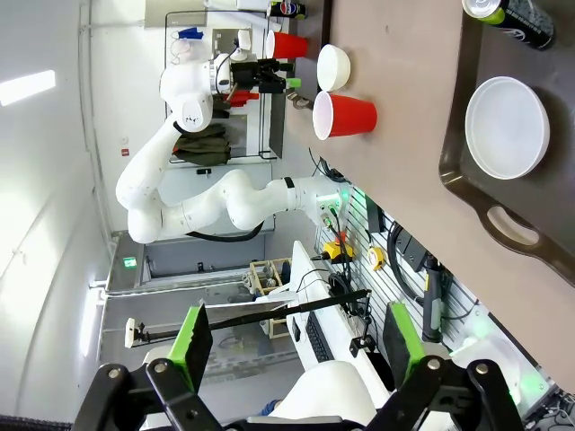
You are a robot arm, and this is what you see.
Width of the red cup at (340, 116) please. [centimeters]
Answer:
I'd put it at 8 cm.
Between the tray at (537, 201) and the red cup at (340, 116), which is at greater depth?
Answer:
That would be the red cup.
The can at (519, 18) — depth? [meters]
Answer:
Somewhere near 0.20 m.
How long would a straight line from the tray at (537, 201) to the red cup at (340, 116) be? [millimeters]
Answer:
Roughly 384 mm.
